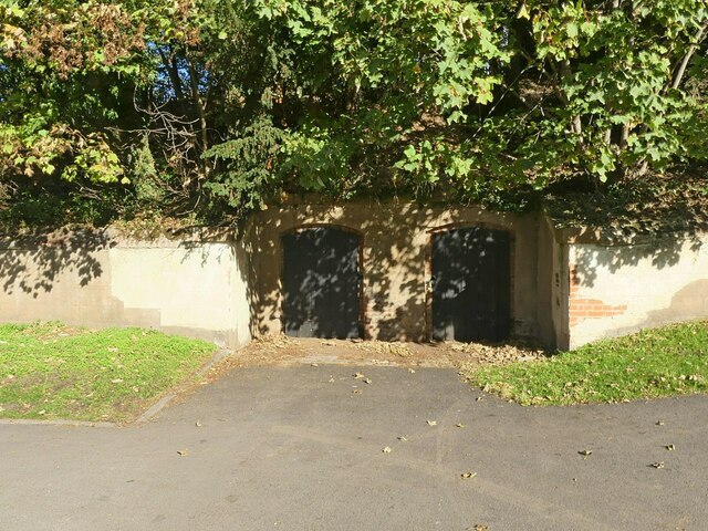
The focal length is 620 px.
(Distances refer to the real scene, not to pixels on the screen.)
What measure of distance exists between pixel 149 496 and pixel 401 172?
7231mm

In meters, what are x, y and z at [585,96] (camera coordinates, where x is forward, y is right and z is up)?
(8.05, 2.99, 2.17)

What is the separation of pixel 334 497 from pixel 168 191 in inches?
296

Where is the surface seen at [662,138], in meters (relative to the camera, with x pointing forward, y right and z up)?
(8.25, 4.07, 1.67)

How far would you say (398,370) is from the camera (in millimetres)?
9398

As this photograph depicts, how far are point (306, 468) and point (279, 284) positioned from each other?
6306 mm

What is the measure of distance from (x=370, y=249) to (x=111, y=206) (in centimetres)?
466

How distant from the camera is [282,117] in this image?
1092 centimetres

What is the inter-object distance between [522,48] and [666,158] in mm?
2996

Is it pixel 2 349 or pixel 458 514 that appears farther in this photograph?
pixel 2 349

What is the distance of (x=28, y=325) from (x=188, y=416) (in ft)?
15.9

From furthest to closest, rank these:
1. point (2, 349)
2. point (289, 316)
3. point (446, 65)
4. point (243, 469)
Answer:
point (289, 316), point (2, 349), point (446, 65), point (243, 469)

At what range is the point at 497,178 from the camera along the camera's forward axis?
9.63 meters

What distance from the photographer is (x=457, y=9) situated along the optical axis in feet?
23.8

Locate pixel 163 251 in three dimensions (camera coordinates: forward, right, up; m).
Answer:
(10.30, -3.15, 0.23)

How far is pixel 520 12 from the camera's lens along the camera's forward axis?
7.43 m

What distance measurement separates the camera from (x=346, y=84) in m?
10.1

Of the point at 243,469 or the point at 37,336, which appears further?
the point at 37,336

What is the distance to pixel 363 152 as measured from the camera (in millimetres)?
10602

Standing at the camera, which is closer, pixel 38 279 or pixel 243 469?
pixel 243 469

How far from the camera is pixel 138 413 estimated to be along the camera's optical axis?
7.36 metres

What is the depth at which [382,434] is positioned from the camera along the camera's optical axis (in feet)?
21.5

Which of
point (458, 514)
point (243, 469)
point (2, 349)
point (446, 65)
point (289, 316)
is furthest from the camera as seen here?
point (289, 316)
